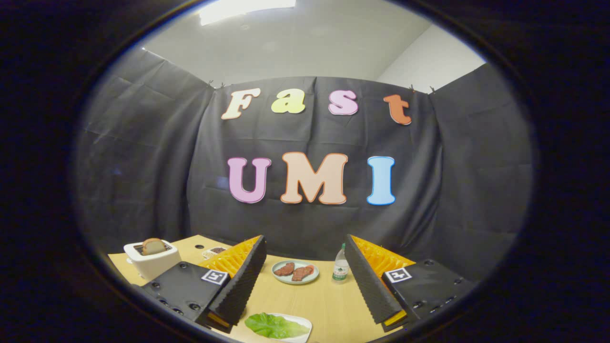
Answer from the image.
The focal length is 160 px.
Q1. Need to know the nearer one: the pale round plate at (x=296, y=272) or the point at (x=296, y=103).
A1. The pale round plate at (x=296, y=272) sits closer.

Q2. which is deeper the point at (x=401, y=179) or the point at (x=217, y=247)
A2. Farther: the point at (x=401, y=179)

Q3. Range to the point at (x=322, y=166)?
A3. Maybe 83.7 cm.

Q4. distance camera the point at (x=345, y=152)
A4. I'd estimate 83.3 cm.

